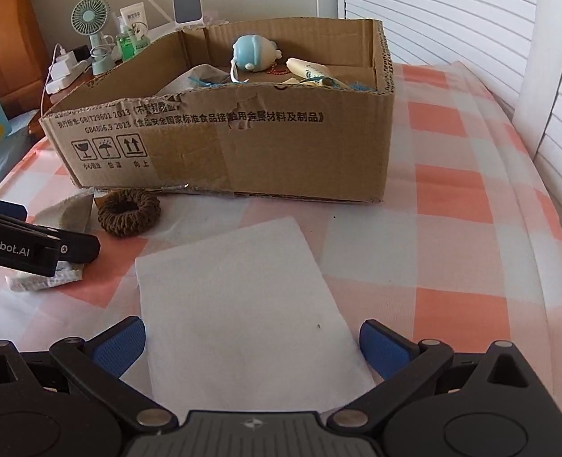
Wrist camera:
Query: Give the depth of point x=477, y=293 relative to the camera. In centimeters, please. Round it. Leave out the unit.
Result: 16
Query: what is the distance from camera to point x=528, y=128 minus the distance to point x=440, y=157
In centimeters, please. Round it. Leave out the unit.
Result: 4
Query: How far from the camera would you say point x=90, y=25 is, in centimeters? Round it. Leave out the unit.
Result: 61
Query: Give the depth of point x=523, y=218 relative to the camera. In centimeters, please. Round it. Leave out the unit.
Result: 19
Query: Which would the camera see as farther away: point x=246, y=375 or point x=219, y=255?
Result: point x=219, y=255
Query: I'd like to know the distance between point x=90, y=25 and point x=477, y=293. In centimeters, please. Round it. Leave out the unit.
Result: 90
